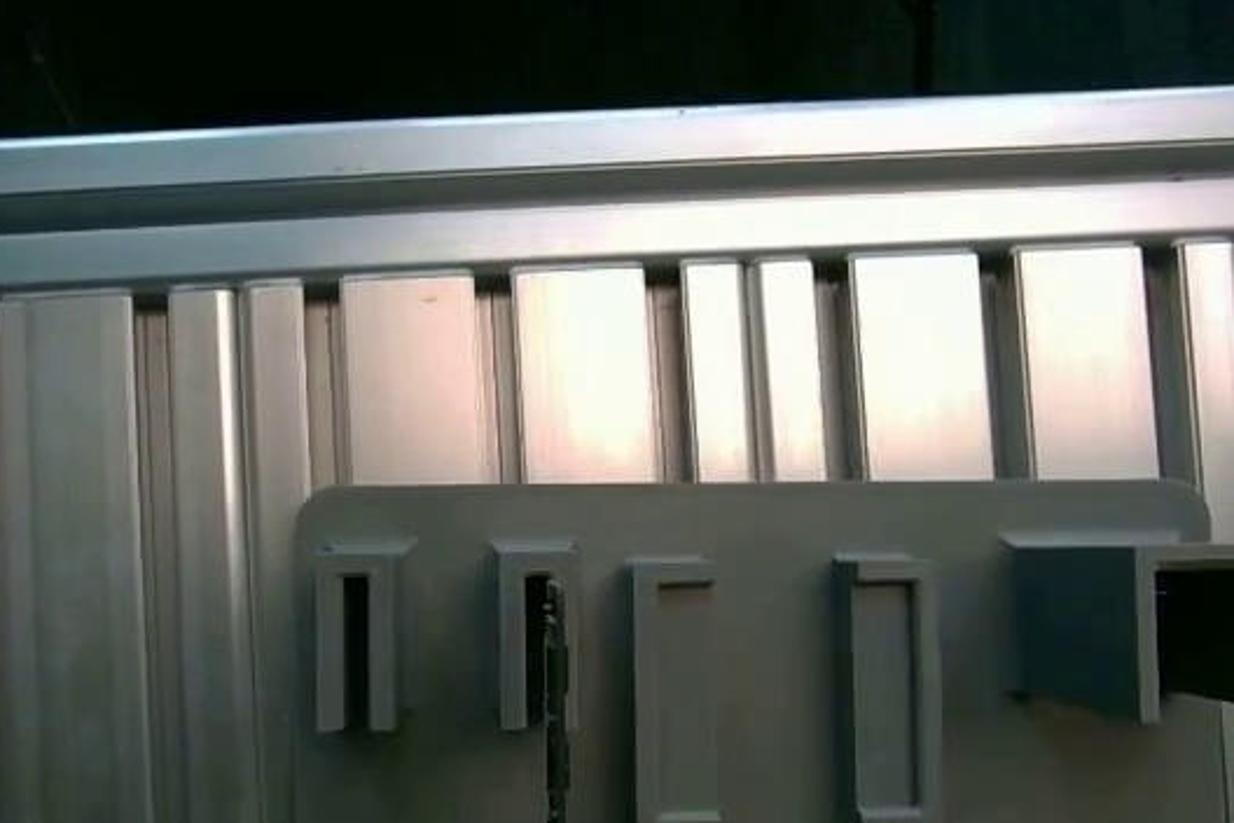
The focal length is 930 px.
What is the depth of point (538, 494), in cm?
20.5
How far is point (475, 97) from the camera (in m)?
1.04
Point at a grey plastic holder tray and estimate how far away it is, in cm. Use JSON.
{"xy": [816, 665], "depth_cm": 20.4}
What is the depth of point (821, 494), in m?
0.21
